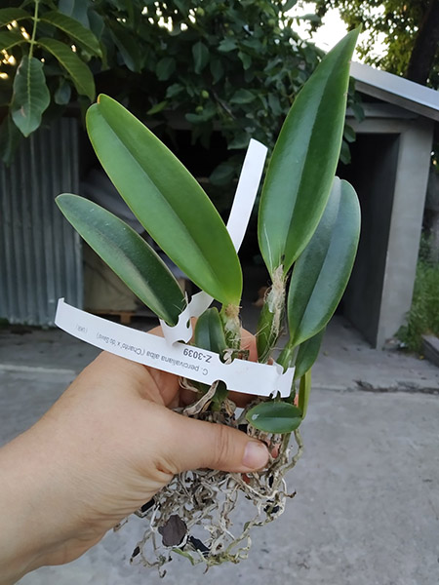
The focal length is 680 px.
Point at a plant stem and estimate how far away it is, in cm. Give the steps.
Pixel: (231, 326)
Edge pixels: (229, 304), (235, 348)
Span in pixels = √((235 − 229)² + (348 − 304)²) = 44 px
Physical span ≈ 2.6 cm
Distance = focal length × physical span ÷ span in pixels = 680 × 2.6 ÷ 44 = 40.2 cm
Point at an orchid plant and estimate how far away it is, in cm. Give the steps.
Pixel: (213, 264)
Edge pixels: (220, 561), (349, 34)
Span in pixels = √((349 − 220)² + (561 − 34)²) = 543 px
Physical span ≈ 31.6 cm
Distance = focal length × physical span ÷ span in pixels = 680 × 31.6 ÷ 543 = 39.6 cm
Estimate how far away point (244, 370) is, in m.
0.374
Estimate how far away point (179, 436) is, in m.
0.408
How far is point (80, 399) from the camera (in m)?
0.421
